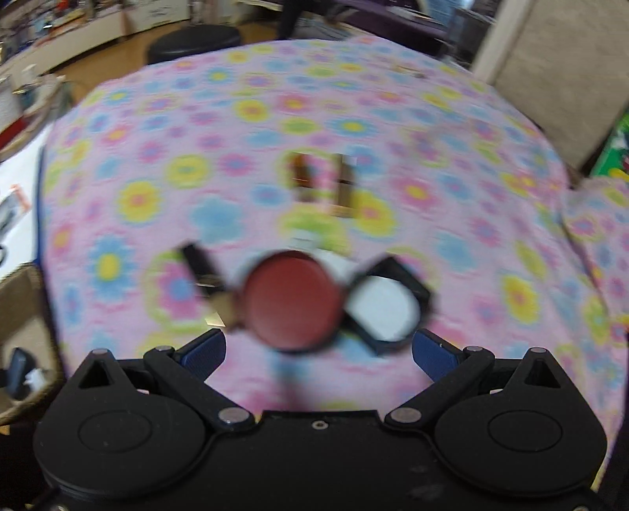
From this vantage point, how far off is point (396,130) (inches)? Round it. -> 14 in.
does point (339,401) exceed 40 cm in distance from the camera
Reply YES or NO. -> NO.
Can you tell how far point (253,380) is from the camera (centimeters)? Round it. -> 20 cm.
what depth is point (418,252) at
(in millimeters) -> 278 mm.
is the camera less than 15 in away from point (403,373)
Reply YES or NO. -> YES.
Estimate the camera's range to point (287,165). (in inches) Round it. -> 12 in.
